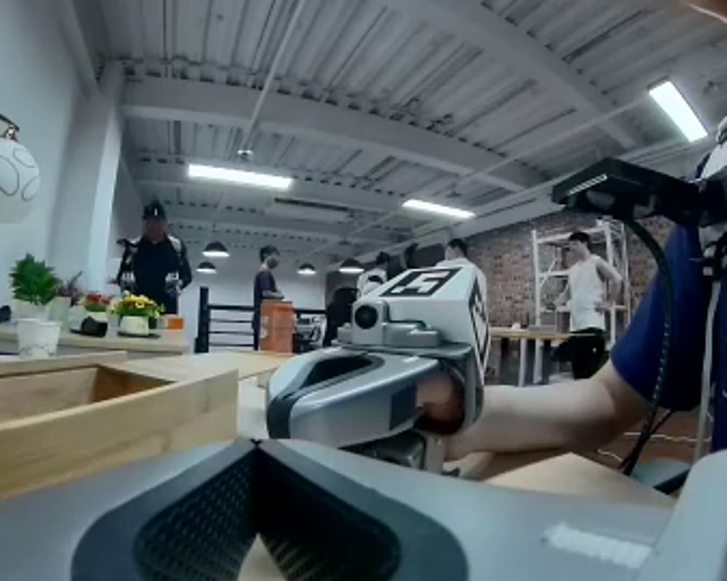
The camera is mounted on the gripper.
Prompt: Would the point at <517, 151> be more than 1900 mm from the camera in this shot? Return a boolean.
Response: True

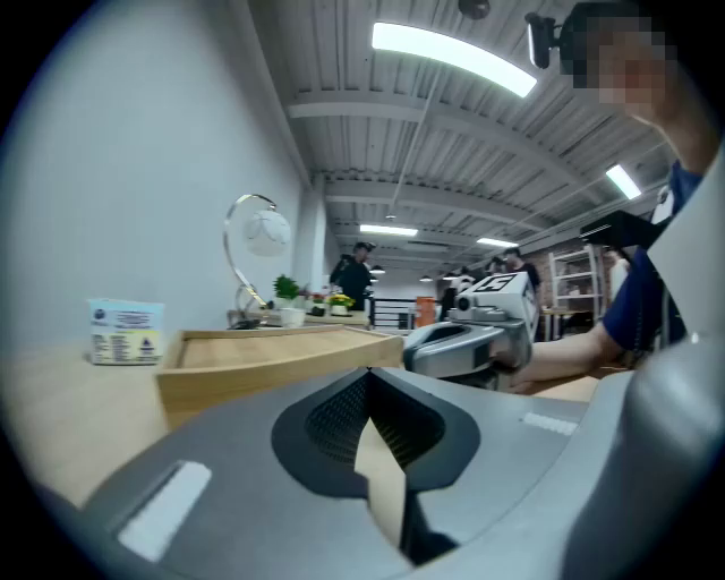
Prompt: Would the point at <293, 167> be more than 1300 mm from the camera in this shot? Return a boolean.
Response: True

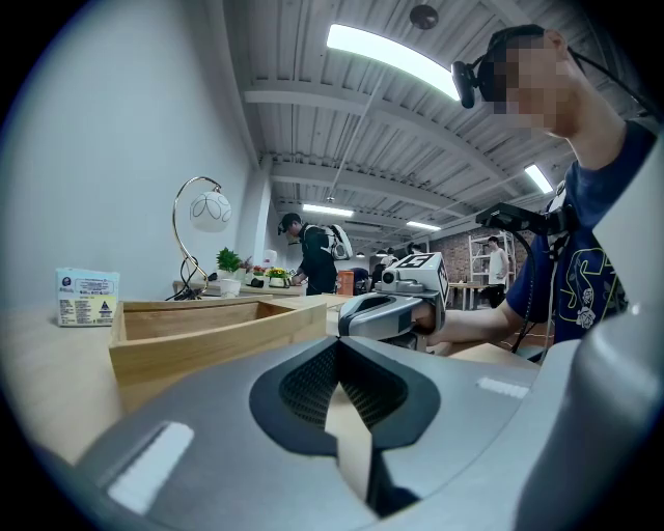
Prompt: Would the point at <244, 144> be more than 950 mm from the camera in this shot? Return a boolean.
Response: True

